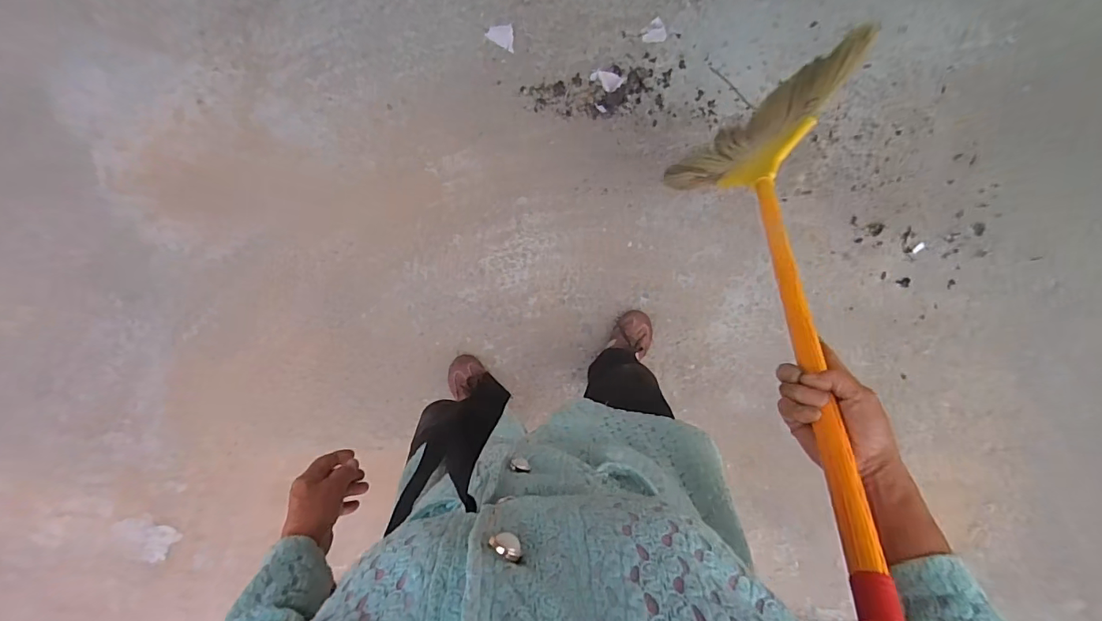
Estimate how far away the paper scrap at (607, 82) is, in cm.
109.9
